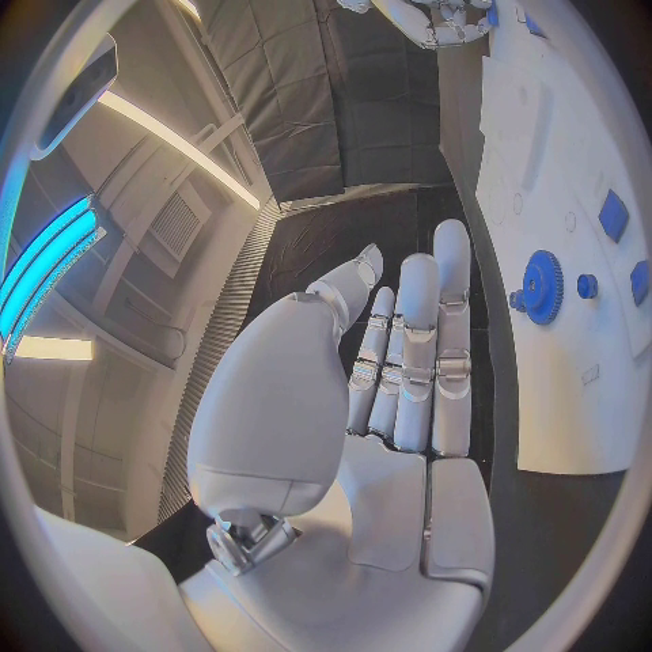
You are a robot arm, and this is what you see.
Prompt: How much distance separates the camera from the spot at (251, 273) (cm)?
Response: 123.8 centimeters

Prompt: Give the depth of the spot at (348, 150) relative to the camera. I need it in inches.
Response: 34.8 inches

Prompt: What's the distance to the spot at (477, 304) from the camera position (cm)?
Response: 64.8 centimeters

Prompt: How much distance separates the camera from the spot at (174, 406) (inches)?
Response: 40.9 inches

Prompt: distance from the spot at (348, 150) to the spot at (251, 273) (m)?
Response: 0.909 meters

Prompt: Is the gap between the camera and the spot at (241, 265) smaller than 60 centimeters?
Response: no

